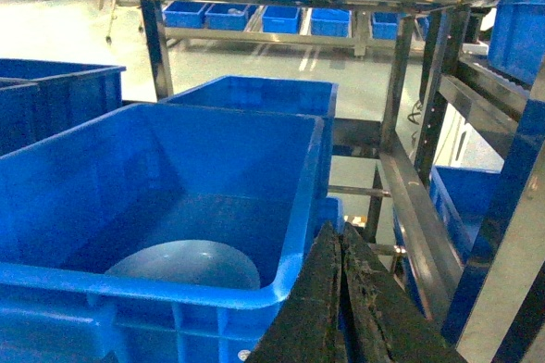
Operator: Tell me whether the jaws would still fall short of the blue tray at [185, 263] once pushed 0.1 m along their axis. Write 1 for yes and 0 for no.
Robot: 1
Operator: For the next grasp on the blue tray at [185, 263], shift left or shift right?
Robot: left
